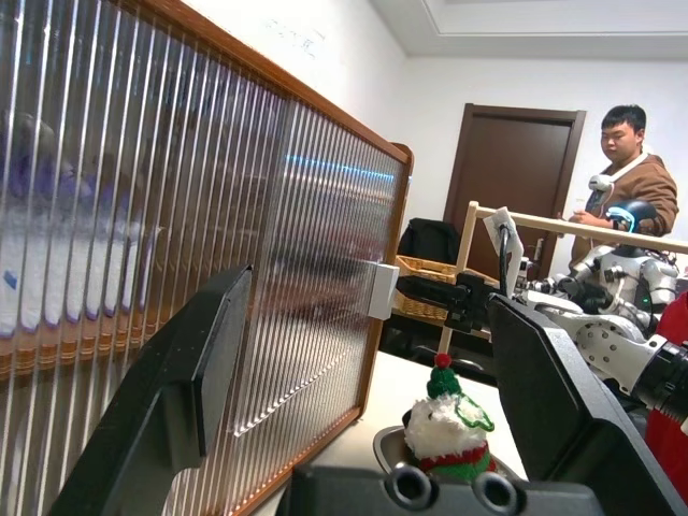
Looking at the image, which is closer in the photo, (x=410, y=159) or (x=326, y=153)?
(x=326, y=153)

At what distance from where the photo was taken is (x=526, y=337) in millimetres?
92

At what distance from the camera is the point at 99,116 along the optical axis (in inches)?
6.24

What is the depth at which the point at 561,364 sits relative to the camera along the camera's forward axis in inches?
3.11

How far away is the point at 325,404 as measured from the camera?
39.9 cm

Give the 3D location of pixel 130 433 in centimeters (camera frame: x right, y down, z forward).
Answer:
(-3.2, 2.6, 6.3)

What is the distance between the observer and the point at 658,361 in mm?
340

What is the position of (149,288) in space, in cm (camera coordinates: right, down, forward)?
(-9.0, 1.3, 19.6)

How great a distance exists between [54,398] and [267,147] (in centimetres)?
16.1

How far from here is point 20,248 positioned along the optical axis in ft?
0.479

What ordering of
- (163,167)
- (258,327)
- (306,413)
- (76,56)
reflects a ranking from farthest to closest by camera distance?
(306,413) → (258,327) → (163,167) → (76,56)

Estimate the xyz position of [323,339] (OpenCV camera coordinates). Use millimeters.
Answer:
(-17, 68, 363)

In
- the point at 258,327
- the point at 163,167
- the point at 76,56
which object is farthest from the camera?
the point at 258,327

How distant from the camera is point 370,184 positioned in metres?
0.385

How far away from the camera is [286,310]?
0.299 metres

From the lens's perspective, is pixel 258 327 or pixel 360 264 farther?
pixel 360 264

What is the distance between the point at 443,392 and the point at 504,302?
32.4cm

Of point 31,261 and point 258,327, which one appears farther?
point 258,327

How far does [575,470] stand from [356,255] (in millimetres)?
320

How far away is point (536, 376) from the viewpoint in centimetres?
8.5

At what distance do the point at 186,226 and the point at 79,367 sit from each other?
0.077 meters

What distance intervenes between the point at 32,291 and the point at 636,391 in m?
0.424

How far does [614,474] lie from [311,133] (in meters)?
0.255
